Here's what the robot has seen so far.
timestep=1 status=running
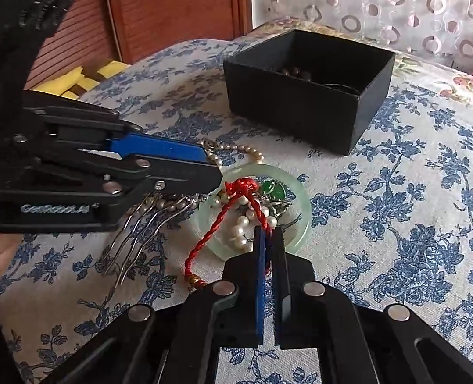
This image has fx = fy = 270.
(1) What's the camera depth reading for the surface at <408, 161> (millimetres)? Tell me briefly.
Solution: Roughly 192 mm from the viewpoint.
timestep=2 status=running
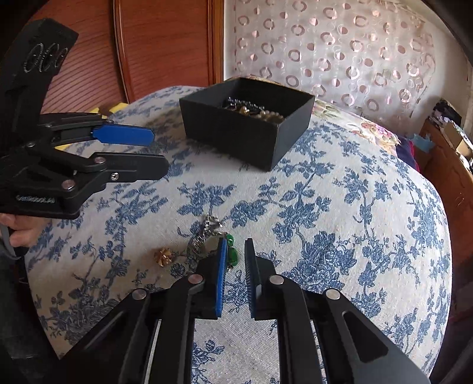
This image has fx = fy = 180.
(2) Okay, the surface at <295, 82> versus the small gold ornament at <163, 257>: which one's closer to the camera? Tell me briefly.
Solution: The closer one is the small gold ornament at <163, 257>.
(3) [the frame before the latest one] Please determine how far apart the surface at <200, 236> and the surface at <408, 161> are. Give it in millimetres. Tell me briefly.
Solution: About 175 mm.
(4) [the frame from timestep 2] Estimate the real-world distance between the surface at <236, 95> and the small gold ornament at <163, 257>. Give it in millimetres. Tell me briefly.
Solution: Looks like 258 mm.
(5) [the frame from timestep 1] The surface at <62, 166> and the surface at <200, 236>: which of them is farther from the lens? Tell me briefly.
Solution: The surface at <200, 236> is the farther one.
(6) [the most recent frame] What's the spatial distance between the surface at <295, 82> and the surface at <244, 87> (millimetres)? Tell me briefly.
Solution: Approximately 1923 mm.
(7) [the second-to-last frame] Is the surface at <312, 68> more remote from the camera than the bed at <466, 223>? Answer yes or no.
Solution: yes
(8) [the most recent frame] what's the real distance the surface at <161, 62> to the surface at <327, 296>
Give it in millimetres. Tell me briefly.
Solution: approx 1170 mm
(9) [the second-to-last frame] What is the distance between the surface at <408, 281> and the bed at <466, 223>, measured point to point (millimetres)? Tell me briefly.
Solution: It's about 74 mm.
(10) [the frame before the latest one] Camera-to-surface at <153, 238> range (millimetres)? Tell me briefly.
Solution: I'd say 178 mm.
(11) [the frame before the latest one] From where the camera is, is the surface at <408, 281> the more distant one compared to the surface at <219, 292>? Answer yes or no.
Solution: yes
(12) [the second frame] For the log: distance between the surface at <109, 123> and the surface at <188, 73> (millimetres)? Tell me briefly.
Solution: Roughly 1168 mm.
